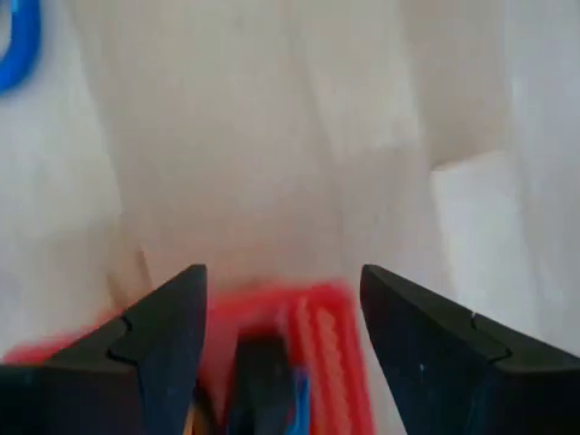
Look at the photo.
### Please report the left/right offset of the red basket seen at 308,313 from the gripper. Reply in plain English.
Relative to the jaws, the side-to-side position of the red basket seen at 308,313 is 16mm to the right.

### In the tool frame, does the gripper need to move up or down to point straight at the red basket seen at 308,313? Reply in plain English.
To aim directly at the red basket seen at 308,313, the end effector must shift, in its own frame, down.

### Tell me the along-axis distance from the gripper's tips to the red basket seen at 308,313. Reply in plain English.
Ignoring sideways offset, the red basket seen at 308,313 is ahead of the fingertips along the approach axis by 61mm.

